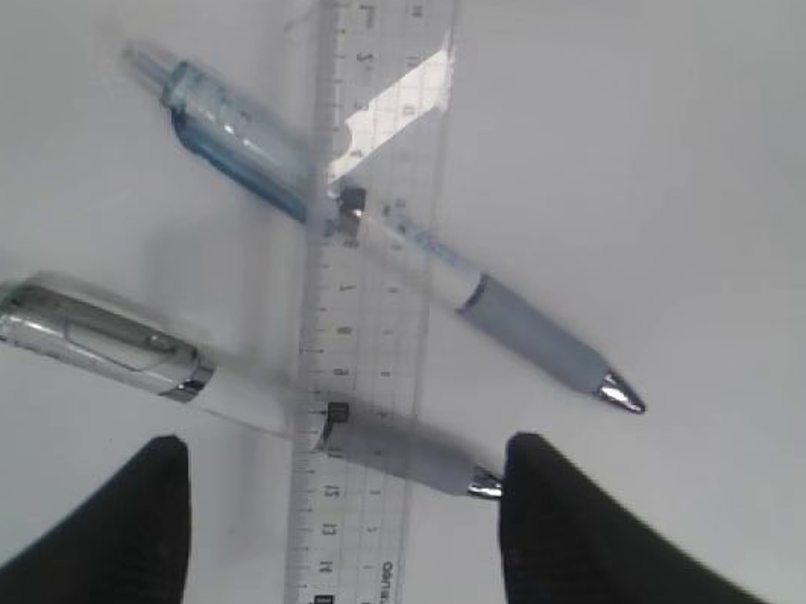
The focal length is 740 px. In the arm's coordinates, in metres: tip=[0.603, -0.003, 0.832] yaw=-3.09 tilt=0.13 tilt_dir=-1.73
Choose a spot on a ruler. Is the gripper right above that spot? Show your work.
Ruler: at (387, 5)
Spot straight below the gripper: (336, 365)
Offset right in the picture ~ 0.010 m
Offset up in the picture ~ 0.082 m
Picture right, in the arm's axes = (cos(yaw), sin(yaw)) = (cos(-3.09), sin(-3.09)) = (-0.999, -0.052)
Picture up, in the arm's axes = (-sin(yaw), cos(yaw)) = (0.052, -0.999)
Move = offset right * picture right + offset up * picture up = 0.010 * (-0.999, -0.052) + 0.082 * (0.052, -0.999) = (-0.006, -0.082) m
New position = tip + move = (0.603, -0.003) + (-0.006, -0.082) = (0.597, -0.085) m
Distance to move = sqrt((-0.006)**2 + (-0.082)**2) = 0.082 m
Lined up (within 0.02 m)? 0.082 >= 0.02, so no
